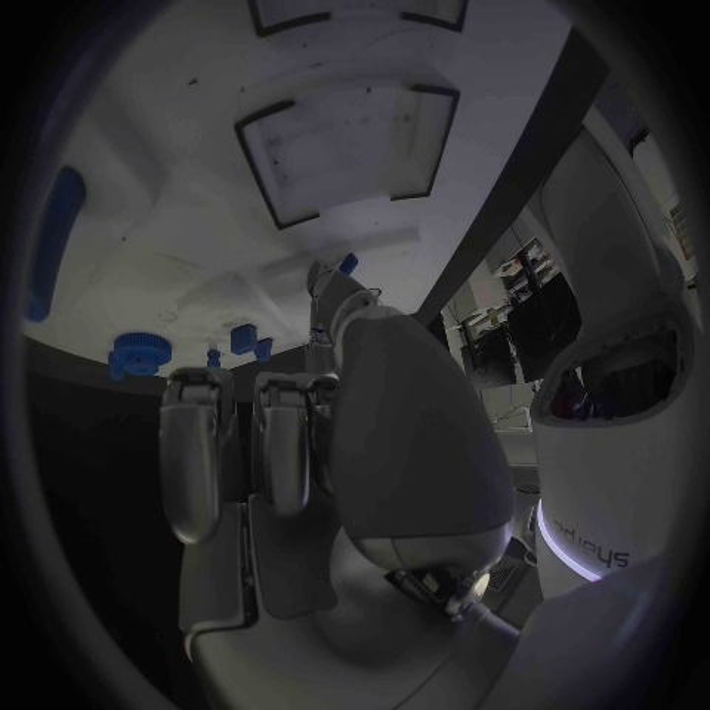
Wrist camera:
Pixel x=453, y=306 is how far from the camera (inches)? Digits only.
59.4
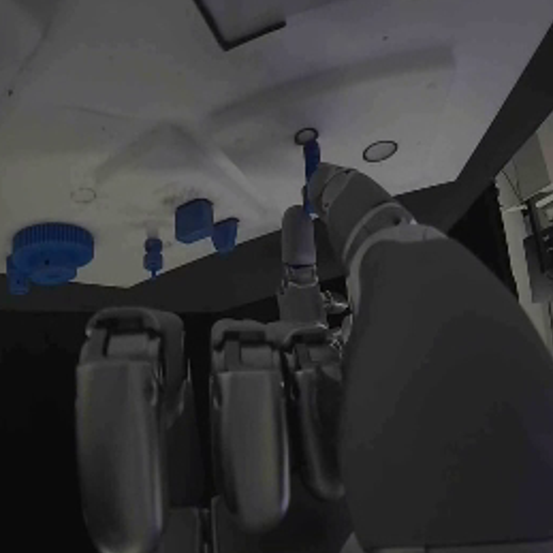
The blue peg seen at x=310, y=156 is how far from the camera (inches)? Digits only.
5.1
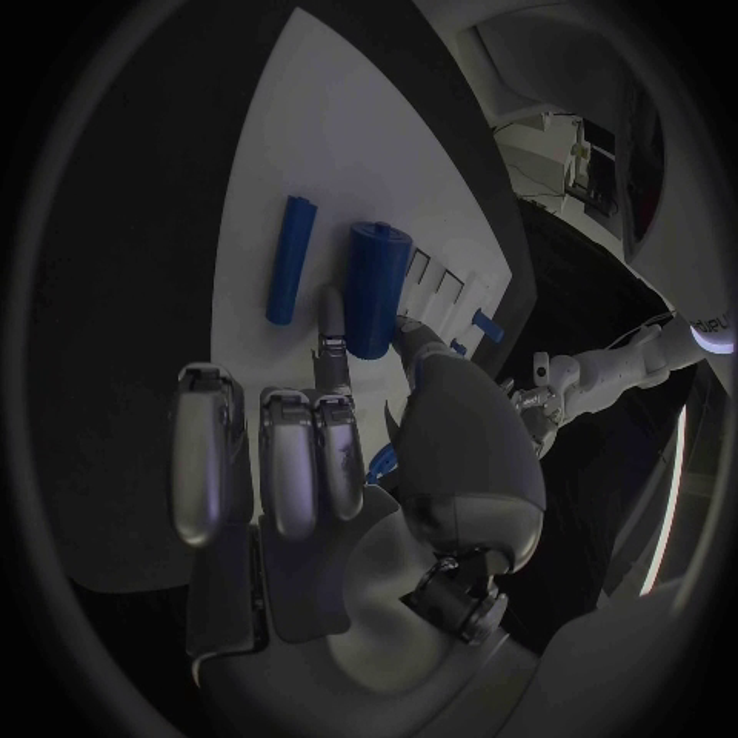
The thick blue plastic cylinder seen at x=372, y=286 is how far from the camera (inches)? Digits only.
4.0
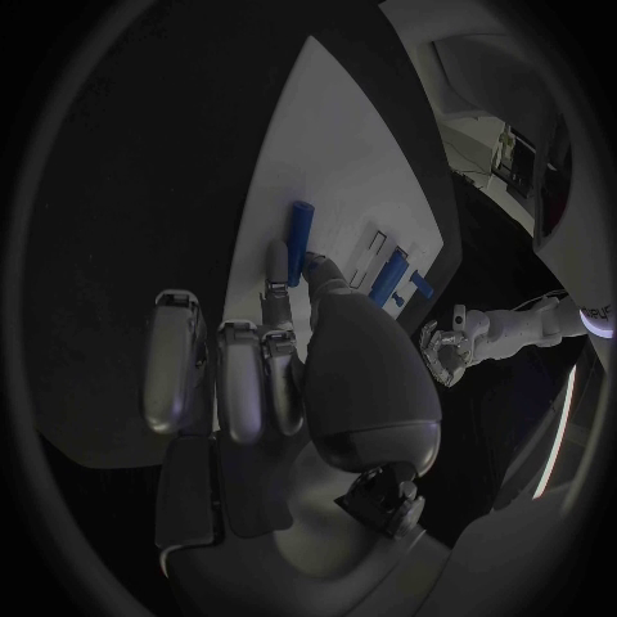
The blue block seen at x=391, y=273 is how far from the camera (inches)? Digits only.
6.9
